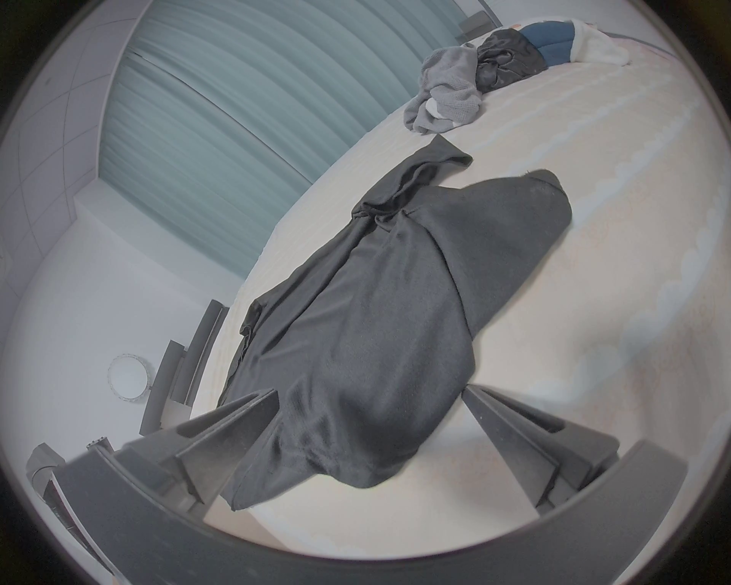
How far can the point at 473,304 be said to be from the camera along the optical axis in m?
0.105

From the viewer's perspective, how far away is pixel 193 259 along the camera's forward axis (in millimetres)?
1921

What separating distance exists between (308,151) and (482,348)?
5.521 ft

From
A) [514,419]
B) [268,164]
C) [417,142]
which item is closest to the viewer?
[514,419]

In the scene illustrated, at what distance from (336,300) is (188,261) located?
2683 millimetres

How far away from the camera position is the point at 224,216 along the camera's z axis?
5.473 feet

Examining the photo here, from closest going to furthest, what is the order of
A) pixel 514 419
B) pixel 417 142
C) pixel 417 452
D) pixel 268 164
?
pixel 514 419
pixel 417 452
pixel 417 142
pixel 268 164

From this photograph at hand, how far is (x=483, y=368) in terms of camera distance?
3.39 inches

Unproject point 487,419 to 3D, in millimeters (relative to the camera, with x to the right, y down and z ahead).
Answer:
(50, 51, 63)

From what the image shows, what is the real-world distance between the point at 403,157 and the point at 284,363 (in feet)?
1.231

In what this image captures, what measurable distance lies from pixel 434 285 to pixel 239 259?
2.572m

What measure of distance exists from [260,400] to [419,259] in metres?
0.137

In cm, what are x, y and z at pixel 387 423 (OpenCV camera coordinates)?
(1.3, 7.4, 10.0)

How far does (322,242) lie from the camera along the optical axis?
347mm

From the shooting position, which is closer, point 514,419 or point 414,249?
point 514,419

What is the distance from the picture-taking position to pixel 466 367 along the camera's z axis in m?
0.091

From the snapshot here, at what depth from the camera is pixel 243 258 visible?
2112 millimetres

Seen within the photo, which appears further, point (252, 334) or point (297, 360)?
point (252, 334)

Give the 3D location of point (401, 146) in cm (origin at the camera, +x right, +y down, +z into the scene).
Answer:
(7.7, -30.5, 35.0)

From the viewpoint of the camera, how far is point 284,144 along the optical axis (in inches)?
47.75

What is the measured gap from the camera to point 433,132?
0.905 feet

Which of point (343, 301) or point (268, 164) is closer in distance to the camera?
point (343, 301)

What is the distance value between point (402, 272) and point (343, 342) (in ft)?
0.246
